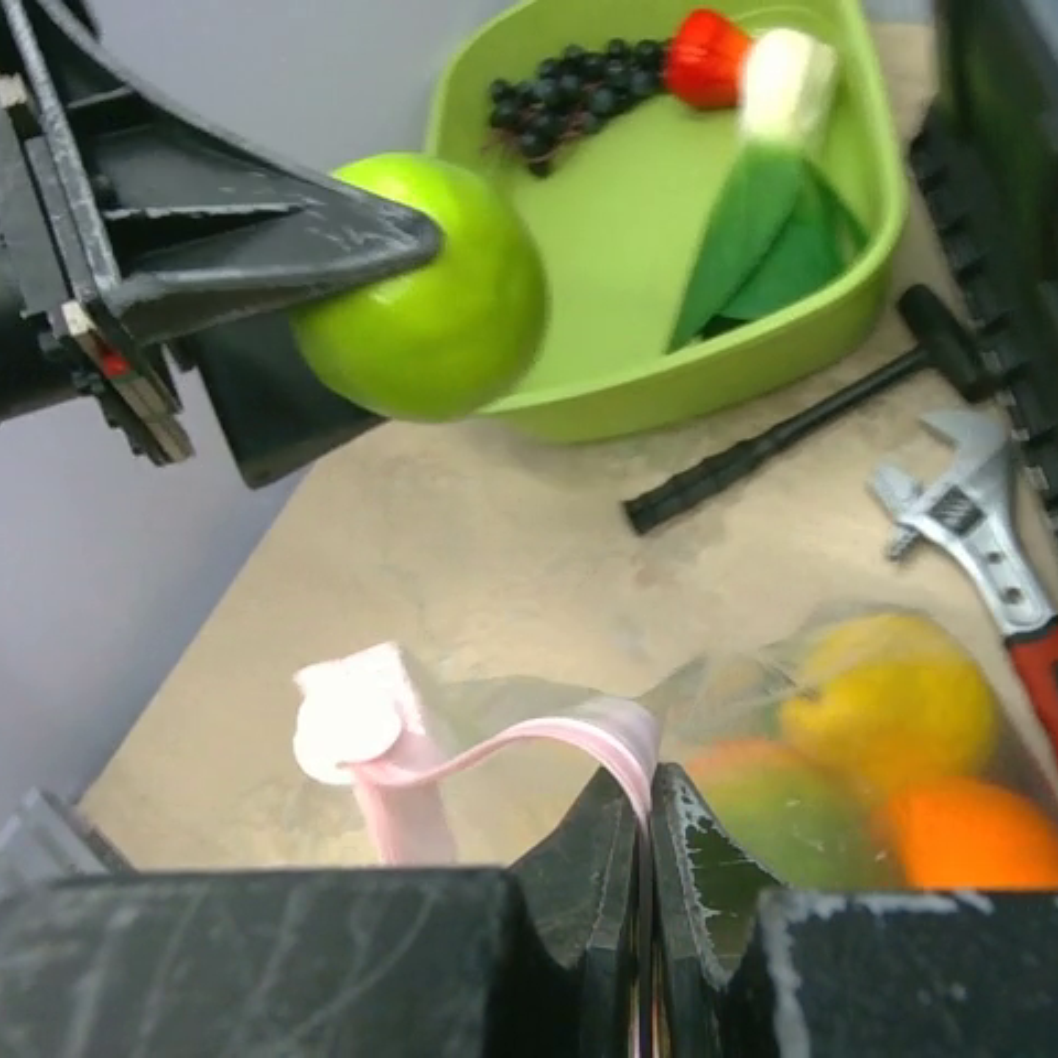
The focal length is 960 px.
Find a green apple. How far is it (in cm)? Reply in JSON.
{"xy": [417, 342], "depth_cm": 26.0}
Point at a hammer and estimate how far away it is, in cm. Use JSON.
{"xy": [942, 351], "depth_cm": 48.6}
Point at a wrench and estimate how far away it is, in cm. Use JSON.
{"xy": [948, 512], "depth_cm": 45.4}
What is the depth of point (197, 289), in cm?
22.8
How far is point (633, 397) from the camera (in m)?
0.506
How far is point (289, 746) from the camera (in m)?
0.563
